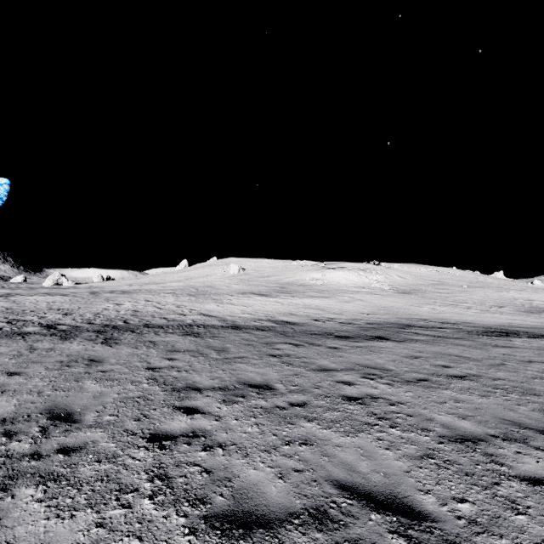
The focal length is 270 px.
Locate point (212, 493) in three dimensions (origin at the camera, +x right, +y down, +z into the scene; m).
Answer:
(-0.74, 2.79, 3.42)

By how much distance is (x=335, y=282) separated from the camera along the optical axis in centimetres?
4259

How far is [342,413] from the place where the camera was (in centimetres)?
562

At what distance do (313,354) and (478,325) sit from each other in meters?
15.6

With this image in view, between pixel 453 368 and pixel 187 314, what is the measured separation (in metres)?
18.0

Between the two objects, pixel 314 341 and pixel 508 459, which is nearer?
pixel 508 459

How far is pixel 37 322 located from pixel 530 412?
74.4 ft

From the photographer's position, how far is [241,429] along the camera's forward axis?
4.93m

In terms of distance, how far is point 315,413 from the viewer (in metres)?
5.60

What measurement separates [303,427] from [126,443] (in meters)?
3.04

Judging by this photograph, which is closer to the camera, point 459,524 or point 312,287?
point 459,524

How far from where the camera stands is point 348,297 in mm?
32719

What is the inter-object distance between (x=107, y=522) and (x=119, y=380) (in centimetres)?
485

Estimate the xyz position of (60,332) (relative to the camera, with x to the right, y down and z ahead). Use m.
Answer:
(-10.62, 3.06, 13.68)

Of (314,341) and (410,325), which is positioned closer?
(314,341)

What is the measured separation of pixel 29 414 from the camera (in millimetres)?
5340

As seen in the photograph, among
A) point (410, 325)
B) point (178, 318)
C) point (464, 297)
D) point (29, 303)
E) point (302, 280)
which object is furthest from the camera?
point (302, 280)

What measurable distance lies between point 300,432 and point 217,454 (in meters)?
1.52

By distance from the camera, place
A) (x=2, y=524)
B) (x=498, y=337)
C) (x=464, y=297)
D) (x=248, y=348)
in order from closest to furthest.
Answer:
(x=2, y=524), (x=248, y=348), (x=498, y=337), (x=464, y=297)

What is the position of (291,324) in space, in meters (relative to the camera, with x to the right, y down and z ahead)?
(1.33, 3.47, 18.06)

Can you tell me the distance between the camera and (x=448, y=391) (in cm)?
693

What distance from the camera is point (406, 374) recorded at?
26.9 feet

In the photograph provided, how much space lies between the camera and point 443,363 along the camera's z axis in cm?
948
